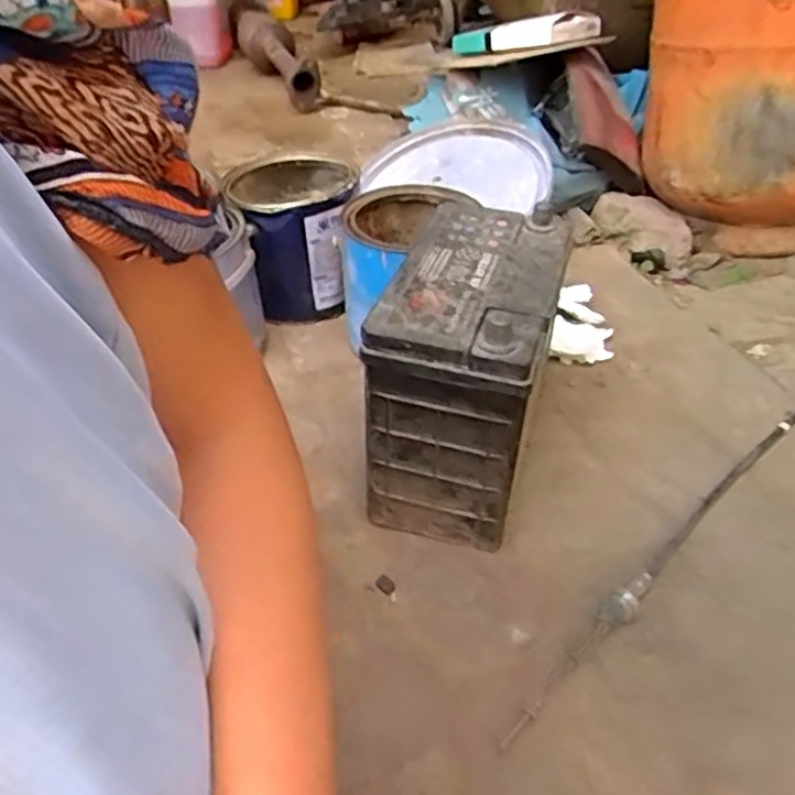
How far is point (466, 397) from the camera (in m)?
0.57
